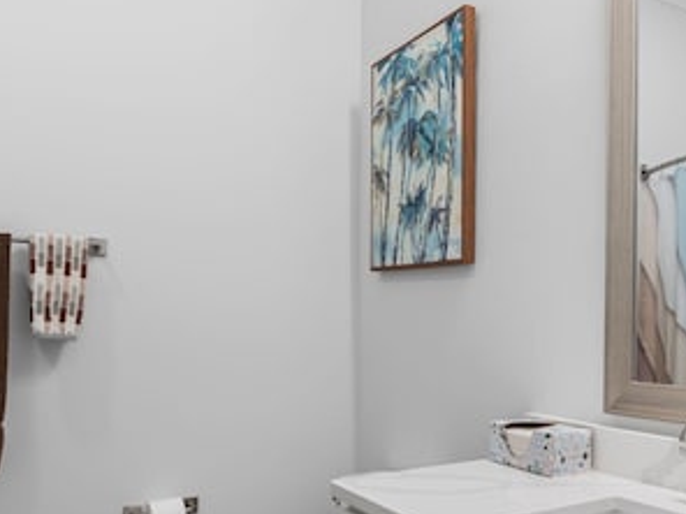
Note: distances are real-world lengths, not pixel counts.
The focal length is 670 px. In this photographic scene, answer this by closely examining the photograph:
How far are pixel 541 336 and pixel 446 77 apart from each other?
0.79 metres

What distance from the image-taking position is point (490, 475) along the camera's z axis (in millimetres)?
1296

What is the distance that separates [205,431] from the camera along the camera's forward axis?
214 cm

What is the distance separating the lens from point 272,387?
2.25 m

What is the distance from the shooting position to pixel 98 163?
6.92 feet

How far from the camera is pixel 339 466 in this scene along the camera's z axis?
2307 millimetres

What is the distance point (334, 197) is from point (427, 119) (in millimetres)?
539

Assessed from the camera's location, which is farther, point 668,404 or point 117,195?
point 117,195

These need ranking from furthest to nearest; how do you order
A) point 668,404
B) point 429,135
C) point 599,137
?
point 429,135
point 599,137
point 668,404

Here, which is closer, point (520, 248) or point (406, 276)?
point (520, 248)

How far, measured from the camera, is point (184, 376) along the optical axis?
2132 millimetres

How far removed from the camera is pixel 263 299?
7.43ft

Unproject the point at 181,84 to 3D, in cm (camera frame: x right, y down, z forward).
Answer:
(-47, -51, 223)

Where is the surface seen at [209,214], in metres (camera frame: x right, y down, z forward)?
(-0.40, -0.12, 2.22)

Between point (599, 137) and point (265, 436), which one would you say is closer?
point (599, 137)

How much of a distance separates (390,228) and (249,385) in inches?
27.1

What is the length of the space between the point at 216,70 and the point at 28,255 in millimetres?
803

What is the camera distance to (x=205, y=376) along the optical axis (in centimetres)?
216

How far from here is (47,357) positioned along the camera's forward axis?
2.00 meters

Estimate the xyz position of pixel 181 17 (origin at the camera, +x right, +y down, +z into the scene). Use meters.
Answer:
(-0.47, -0.71, 2.26)

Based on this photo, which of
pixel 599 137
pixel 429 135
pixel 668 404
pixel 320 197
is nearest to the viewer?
pixel 668 404

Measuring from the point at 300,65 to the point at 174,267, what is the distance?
2.63 feet

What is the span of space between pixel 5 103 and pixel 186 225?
0.55 meters
